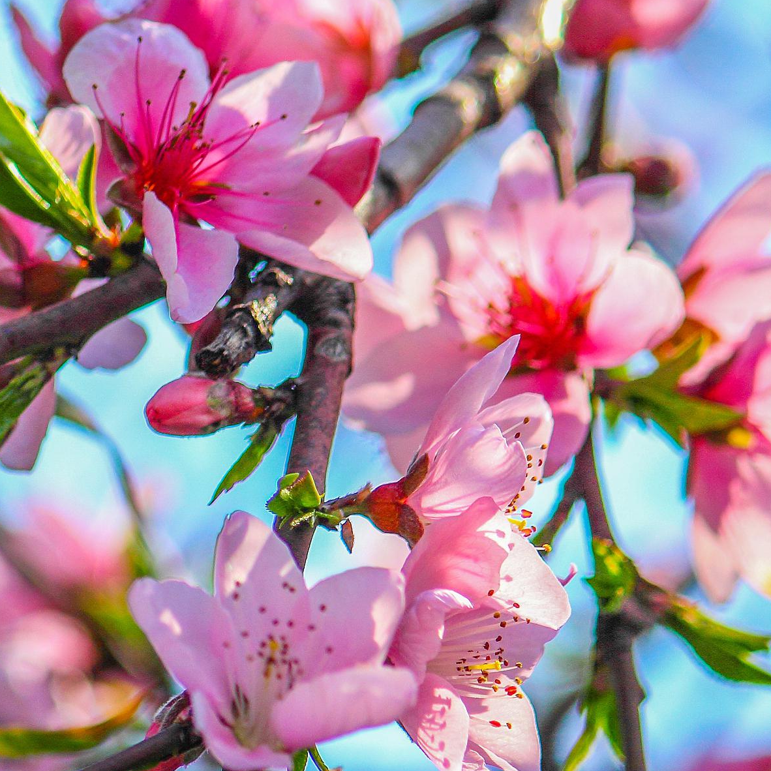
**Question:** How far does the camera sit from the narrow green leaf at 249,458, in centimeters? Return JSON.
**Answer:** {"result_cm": 17.6}

